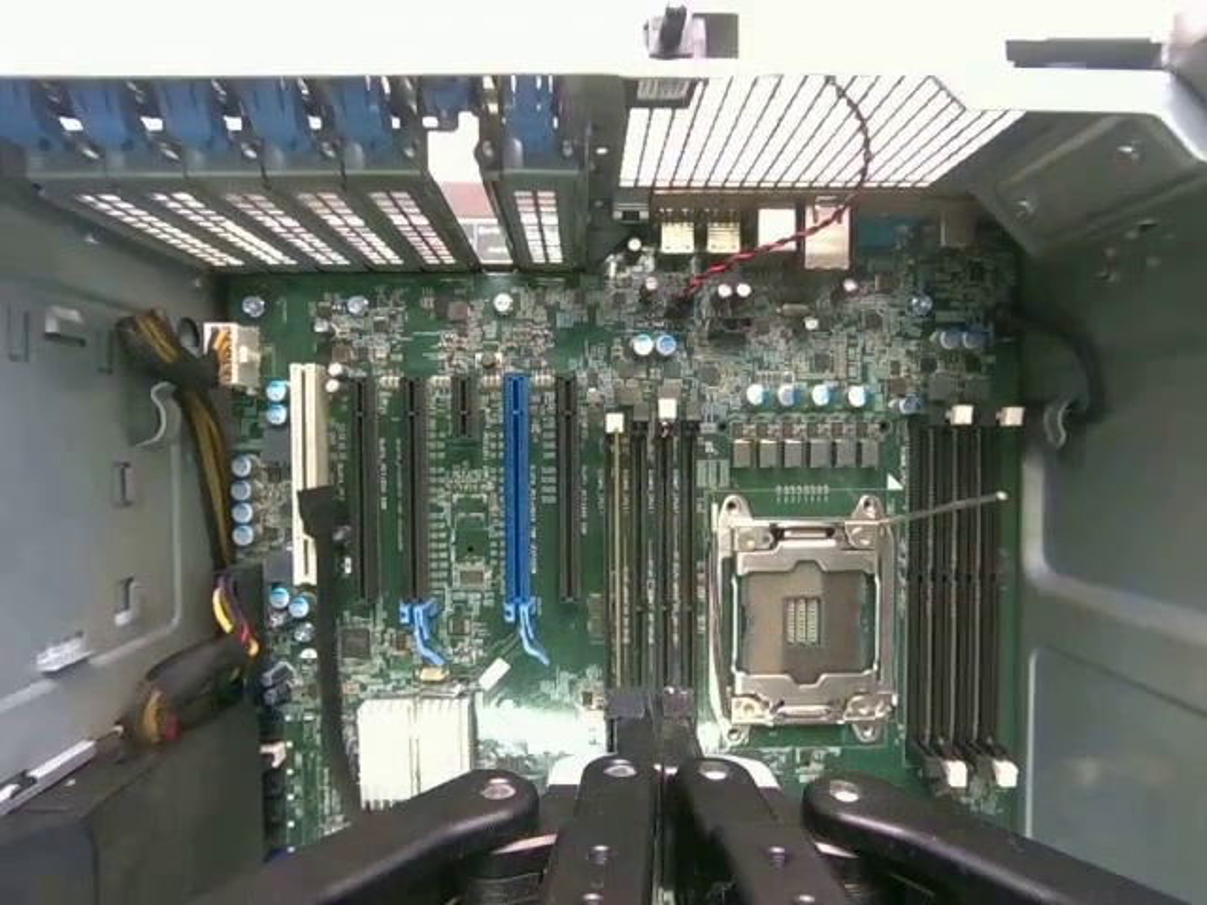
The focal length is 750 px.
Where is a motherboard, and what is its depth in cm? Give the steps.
Location: (613, 479)
Edges: (238, 543), (1014, 518)
Span in the image = √((1014 - 238)² + (543 - 518)²) = 776 px
Physical span ≈ 31.8 cm
Distance from the camera = focal length × physical span / span in the image = 750 × 31.8 / 776 = 30.7 cm
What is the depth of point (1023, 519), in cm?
30.9
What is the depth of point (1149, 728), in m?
0.24
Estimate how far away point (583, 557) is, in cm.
30.5
